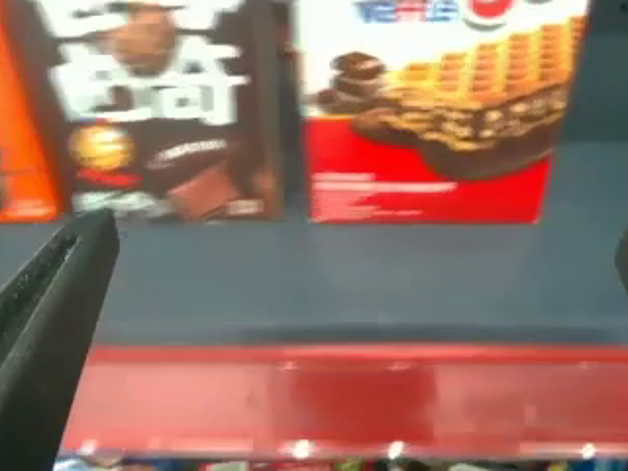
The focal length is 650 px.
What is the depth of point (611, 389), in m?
0.224
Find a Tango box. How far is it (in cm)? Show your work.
Position in the image: (444, 59)
Opposite edges: (301, 68), (575, 68)
Span in the image = 575 - 301 = 274 px
Physical span: about 9.8 cm
Distance from the camera = focal length * physical span / span in the image = 650 * 9.8 / 274 = 23.2 cm
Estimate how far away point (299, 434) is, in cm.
23.4
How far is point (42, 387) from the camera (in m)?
0.092
